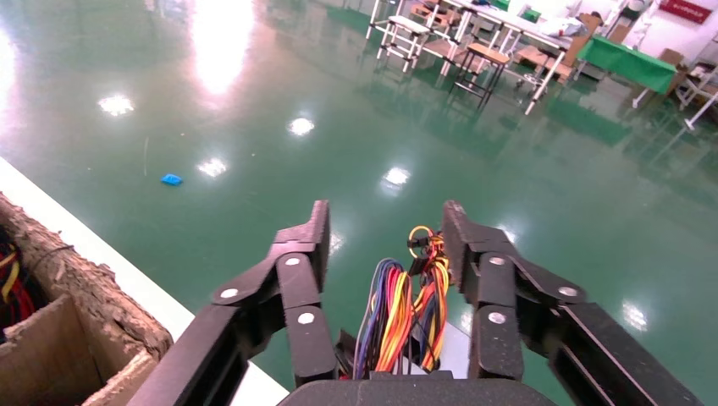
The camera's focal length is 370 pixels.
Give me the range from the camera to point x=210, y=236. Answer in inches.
~59.8 inches
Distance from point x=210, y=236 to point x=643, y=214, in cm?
~322.1 centimetres
